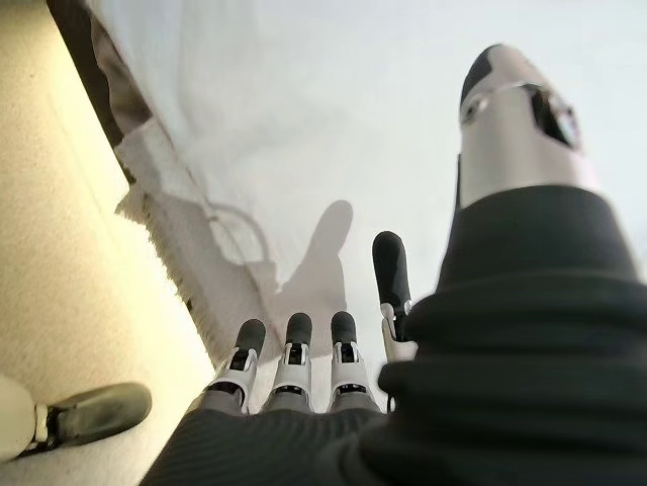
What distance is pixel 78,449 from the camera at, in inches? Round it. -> 14 in.
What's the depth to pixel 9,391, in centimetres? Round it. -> 35 cm.
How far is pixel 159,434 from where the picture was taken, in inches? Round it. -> 15 in.
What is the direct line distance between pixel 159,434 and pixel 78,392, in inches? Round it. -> 4 in.
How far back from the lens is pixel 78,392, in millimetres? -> 376 mm.
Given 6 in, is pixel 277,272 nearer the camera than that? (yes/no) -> No.
